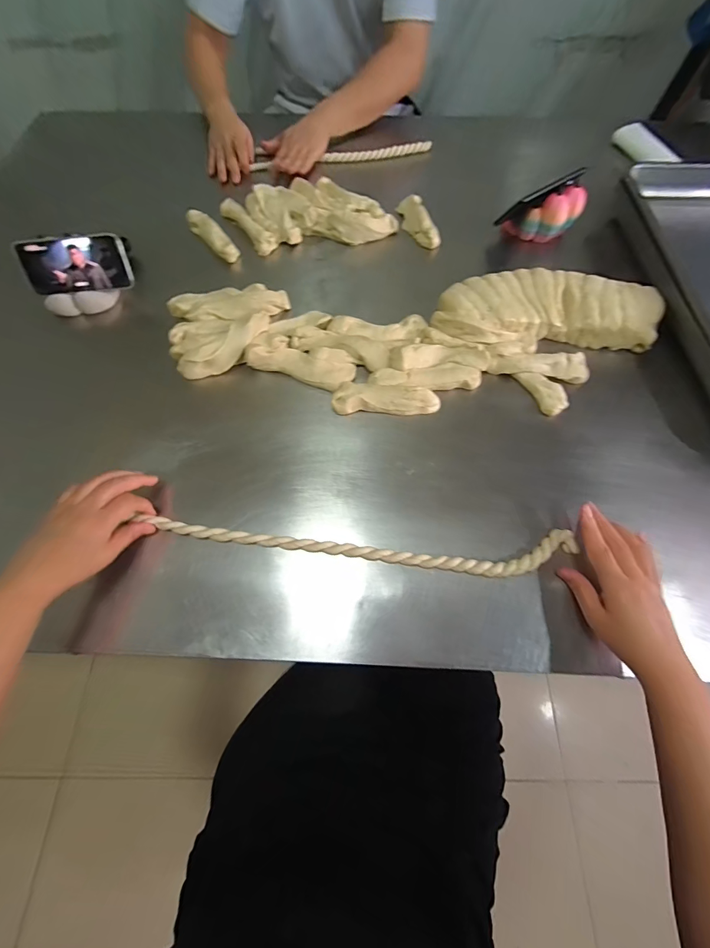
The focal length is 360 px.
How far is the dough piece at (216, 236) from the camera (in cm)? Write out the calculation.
Edges: (187, 211), (238, 260)
Physical size ≈ 12.5 cm
Apparent size = √((238 − 187)² + (260 − 211)²) = 71 px
Depth = focal length × physical size / apparent size = 360 × 12.5 / 71 = 63.4 cm
